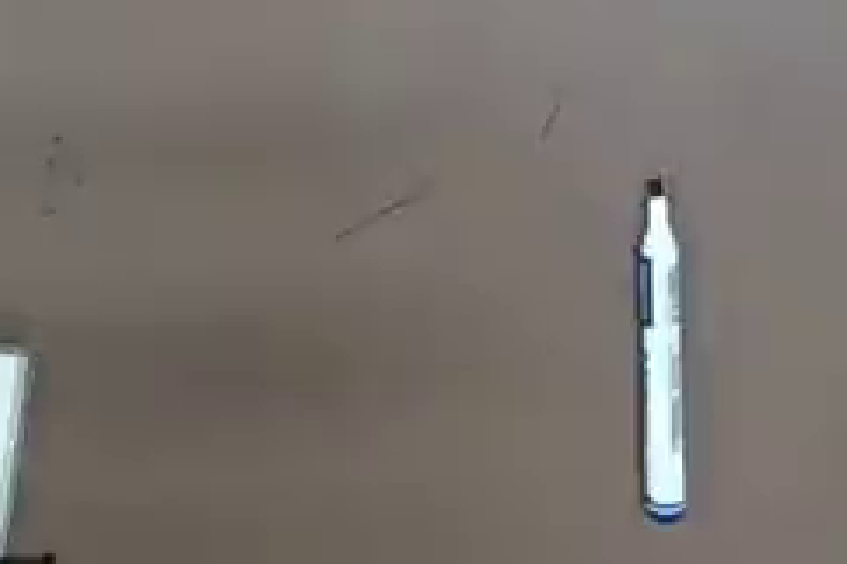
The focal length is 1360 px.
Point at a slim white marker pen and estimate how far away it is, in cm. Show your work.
Location: (659, 243)
Edge pixels: (657, 180), (665, 523)
Span in the image = sqrt((665 - 657)^2 + (523 - 180)^2) = 343 px
Real span: about 13.8 cm
Distance from the camera = focal length * real span / span in the image = 1360 * 13.8 / 343 = 54.7 cm
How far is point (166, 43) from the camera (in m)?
0.532
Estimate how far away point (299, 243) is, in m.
0.538
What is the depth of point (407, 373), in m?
0.543
